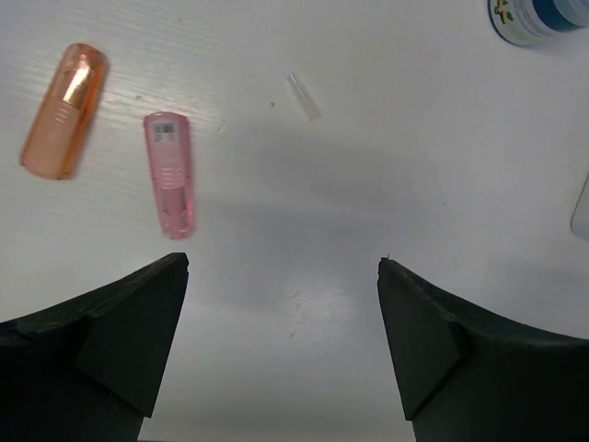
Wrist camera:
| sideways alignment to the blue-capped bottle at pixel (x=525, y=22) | right 161 millimeters |
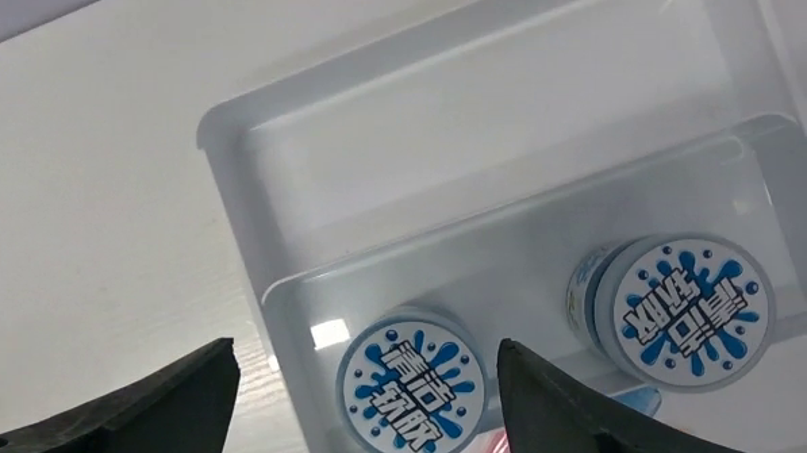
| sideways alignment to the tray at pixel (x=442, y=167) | right 35 millimeters |
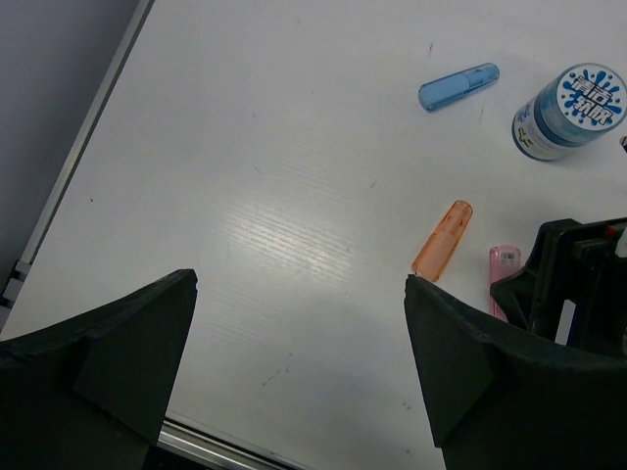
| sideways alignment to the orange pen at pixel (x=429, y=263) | right 113 millimeters |
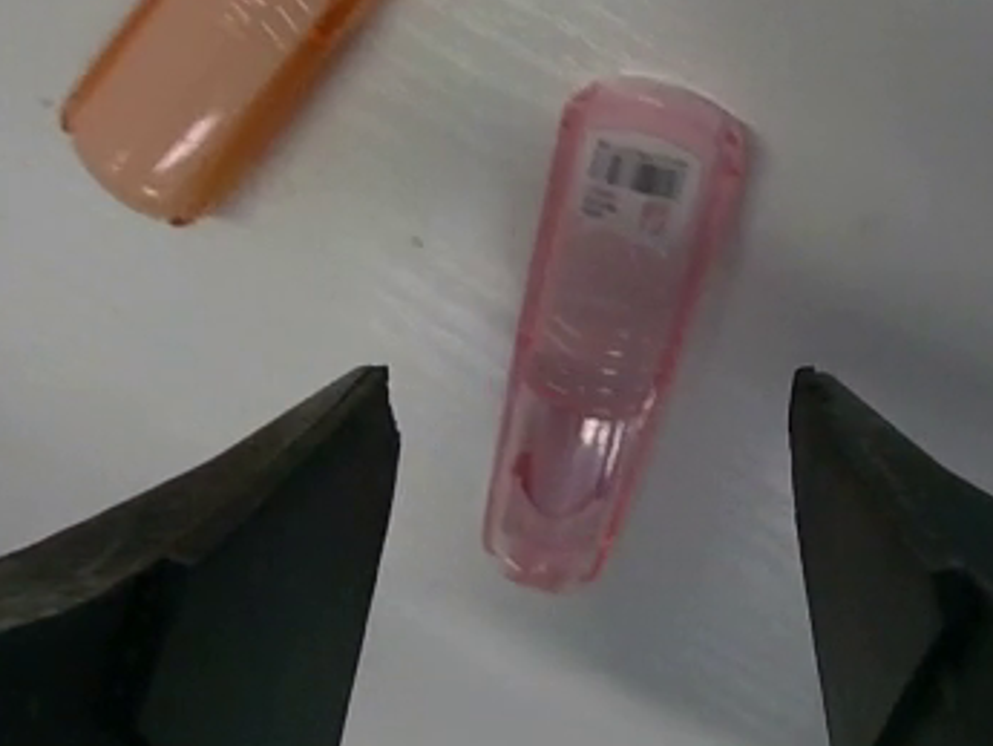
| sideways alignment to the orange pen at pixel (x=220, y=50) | left 54 millimeters |
